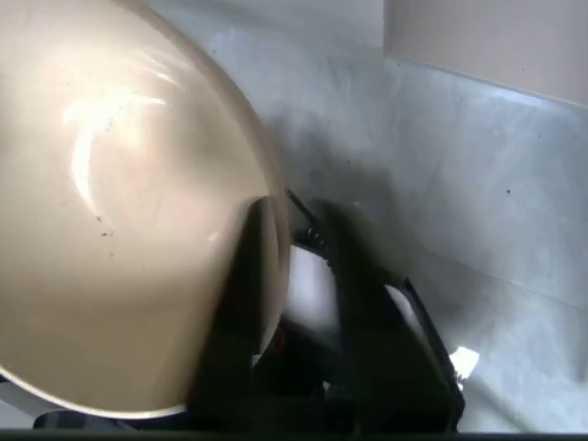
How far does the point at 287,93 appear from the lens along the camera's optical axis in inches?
26.71

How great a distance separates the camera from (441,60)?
0.519 m

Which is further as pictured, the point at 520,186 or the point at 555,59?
the point at 520,186

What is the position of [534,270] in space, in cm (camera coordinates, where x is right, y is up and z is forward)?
(36.6, -7.6, 63.9)

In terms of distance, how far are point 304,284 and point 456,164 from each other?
0.328 meters

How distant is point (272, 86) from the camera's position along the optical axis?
68.2 centimetres

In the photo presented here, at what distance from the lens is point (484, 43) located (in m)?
0.506

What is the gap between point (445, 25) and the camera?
0.512m

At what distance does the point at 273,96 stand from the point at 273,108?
0.020 metres

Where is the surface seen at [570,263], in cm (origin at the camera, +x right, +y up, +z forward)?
(41.1, -6.5, 62.8)

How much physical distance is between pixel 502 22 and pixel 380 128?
212mm

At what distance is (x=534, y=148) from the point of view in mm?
613

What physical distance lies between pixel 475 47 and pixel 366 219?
0.963 feet

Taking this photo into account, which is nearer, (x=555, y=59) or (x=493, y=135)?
(x=555, y=59)

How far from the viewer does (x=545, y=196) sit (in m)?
0.619

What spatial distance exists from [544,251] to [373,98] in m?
0.349

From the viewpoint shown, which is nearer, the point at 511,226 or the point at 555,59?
the point at 555,59

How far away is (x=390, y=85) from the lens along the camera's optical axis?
643mm

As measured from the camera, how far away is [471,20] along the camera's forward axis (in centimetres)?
50.5

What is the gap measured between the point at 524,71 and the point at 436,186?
202mm

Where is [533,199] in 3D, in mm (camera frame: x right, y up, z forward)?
(356, 32, 624)
